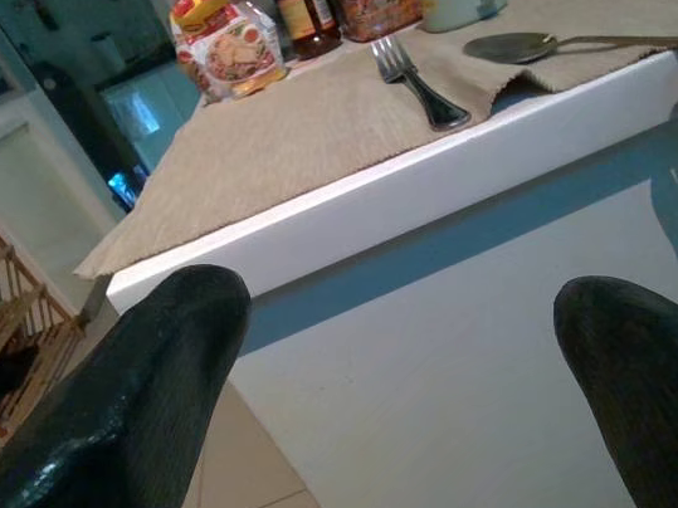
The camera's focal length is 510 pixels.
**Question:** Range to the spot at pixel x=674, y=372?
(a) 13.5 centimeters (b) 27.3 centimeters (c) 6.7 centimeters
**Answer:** c

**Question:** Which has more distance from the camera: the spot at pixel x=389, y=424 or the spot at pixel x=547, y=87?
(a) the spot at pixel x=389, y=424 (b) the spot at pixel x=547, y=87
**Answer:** a

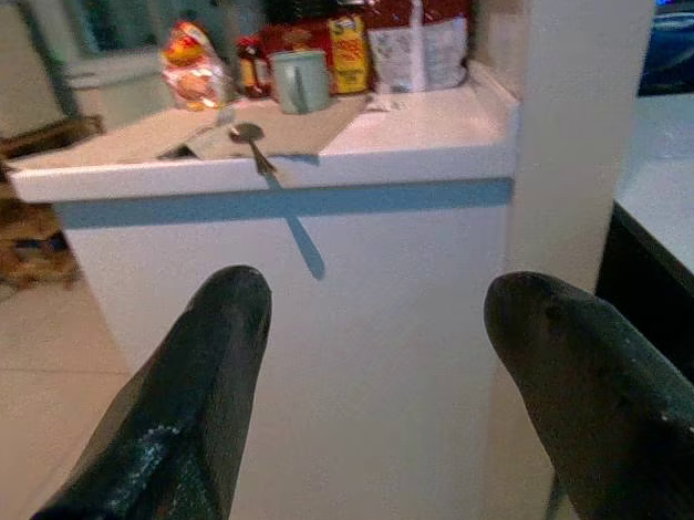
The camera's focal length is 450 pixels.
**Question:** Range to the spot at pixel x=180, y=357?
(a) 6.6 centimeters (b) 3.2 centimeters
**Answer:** a

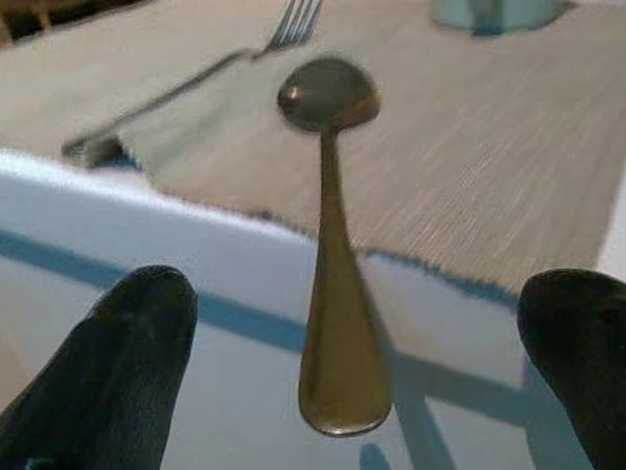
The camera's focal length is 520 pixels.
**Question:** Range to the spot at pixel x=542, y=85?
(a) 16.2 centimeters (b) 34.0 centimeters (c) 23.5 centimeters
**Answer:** c

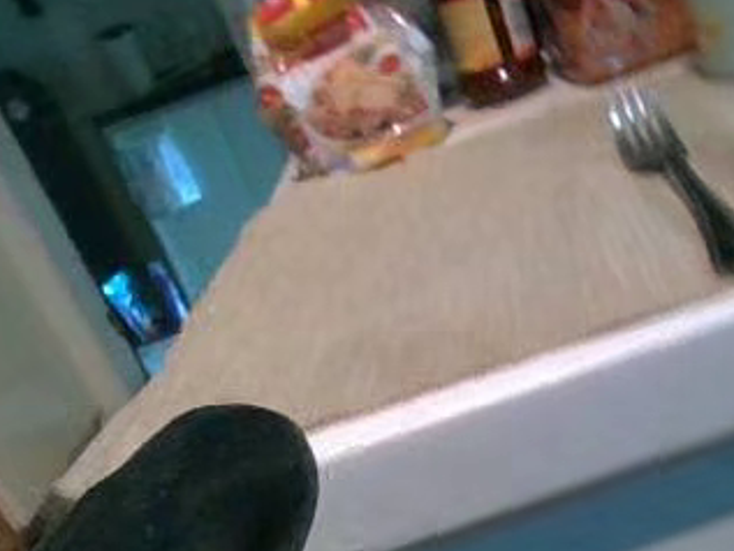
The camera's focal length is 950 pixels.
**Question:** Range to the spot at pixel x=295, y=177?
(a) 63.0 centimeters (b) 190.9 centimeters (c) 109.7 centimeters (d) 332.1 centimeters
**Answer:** a

